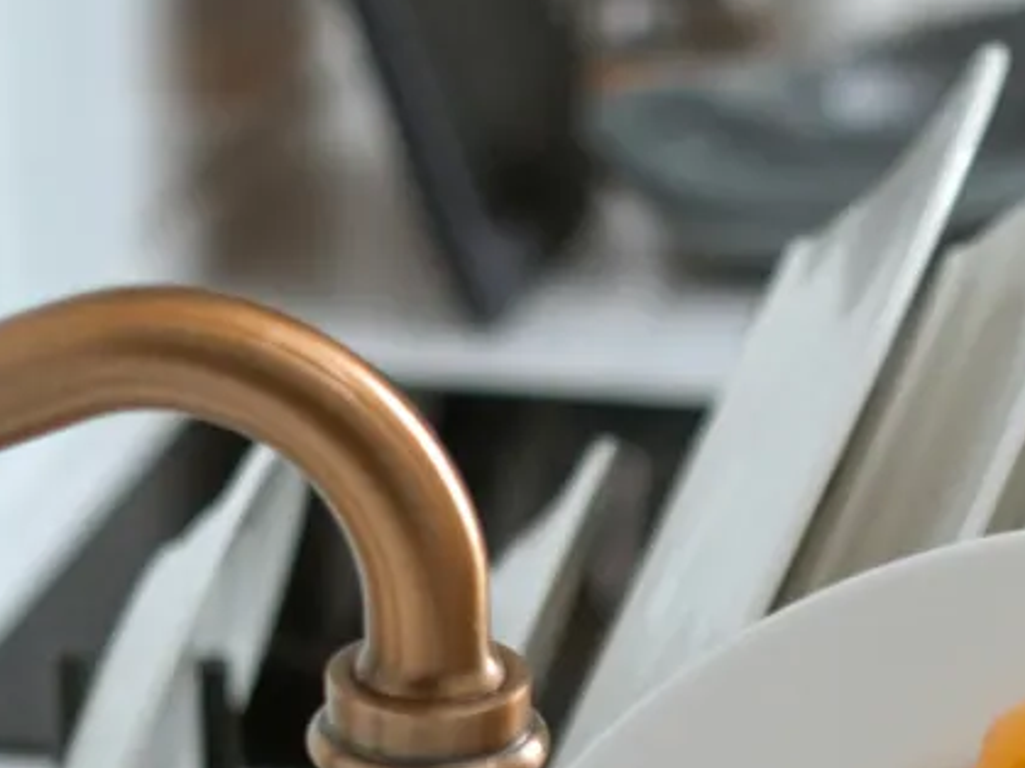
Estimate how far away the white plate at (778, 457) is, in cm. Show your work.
Edges: (999, 51), (557, 767)
Physical size ≈ 18.5 cm
Size in pixels = √((999 - 557)² + (767 - 51)²) = 841 px
Focal length ≈ 4110 px
Depth = focal length × physical size / size in pixels = 4110 × 18.5 / 841 = 90.4 cm
